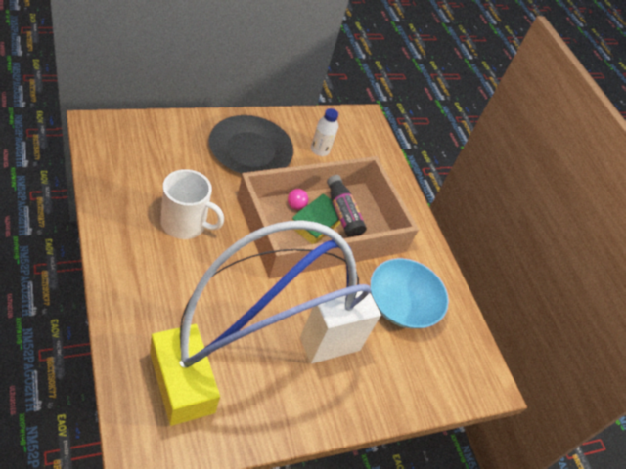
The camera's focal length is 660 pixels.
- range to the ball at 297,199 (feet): 4.3
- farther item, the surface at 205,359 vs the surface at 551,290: surface at 551,290
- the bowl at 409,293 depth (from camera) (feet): 4.2
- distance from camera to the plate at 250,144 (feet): 4.7
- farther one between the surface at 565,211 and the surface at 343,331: surface at 565,211
